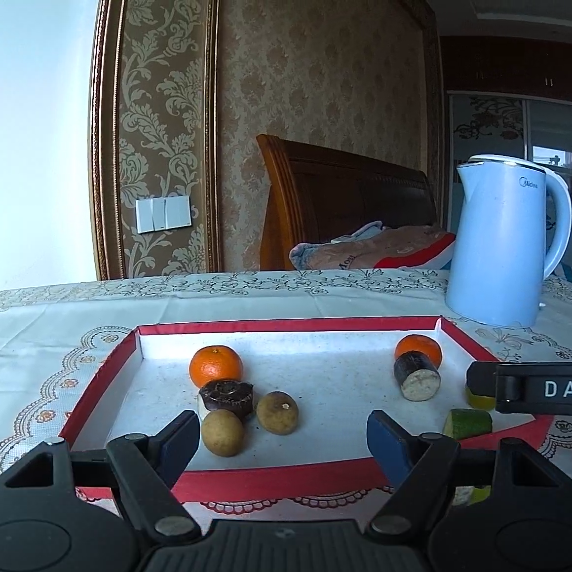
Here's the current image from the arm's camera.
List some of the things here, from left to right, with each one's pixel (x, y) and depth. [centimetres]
white light switch: [152, 214], 91.6 cm
orange fruit: [209, 363], 28.2 cm
brown potato: [222, 432], 21.8 cm
dark eggplant piece: [234, 396], 25.3 cm
brown potato: [276, 412], 24.0 cm
wooden bed: [317, 194], 137.2 cm
white red-bordered tray: [337, 371], 32.7 cm
brown blanket: [405, 242], 154.5 cm
dark eggplant piece: [418, 379], 26.9 cm
orange fruit: [425, 345], 30.9 cm
green cucumber piece: [460, 424], 20.6 cm
blue electric kettle: [500, 263], 42.7 cm

